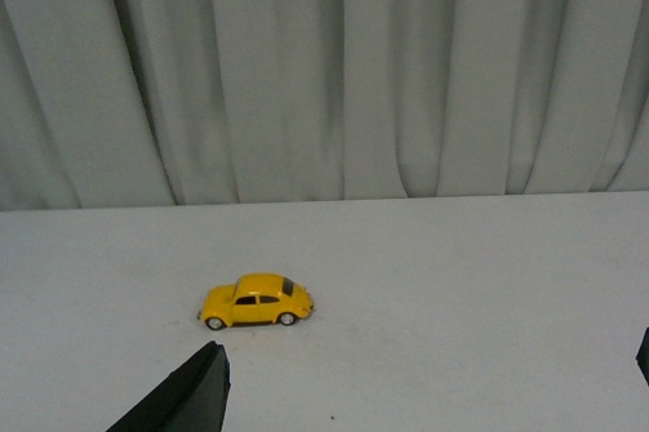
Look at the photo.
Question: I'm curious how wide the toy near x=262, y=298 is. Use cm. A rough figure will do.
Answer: Somewhere near 5 centimetres.

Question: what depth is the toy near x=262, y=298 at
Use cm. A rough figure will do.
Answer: Somewhere near 46 centimetres.

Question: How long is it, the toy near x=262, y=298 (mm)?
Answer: Around 97 millimetres, longest side.

